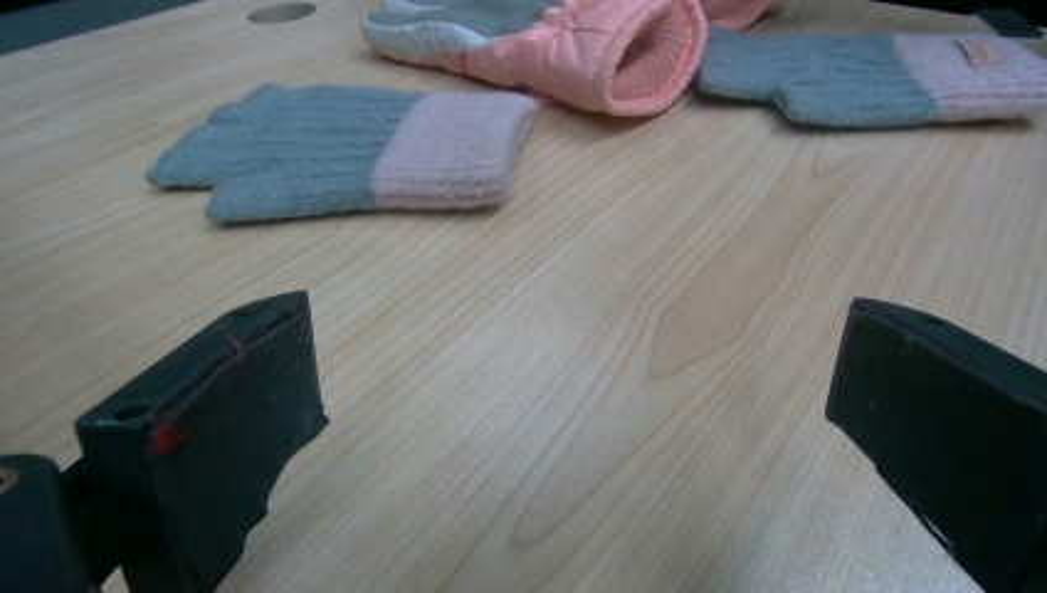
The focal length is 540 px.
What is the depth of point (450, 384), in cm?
15.1
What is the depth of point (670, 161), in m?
0.23
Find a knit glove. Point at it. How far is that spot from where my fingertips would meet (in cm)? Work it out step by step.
Where the fingertips would meet: pixel (569, 332), depth ~ 11.4 cm
Knit glove: pixel (314, 151), depth ~ 22.7 cm
Forward = object depth - fingertip depth = 22.7 - 11.4 = 11.3 cm
Right of the fingertips ~ -9.8 cm
Down from the fingertips ~ -6.9 cm
Distance = sqrt(forward**2 + right**2 + down**2) = sqrt(11.3**2 + (-9.8)**2 + (-6.9)**2) = 16.5 cm
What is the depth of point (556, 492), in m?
0.13
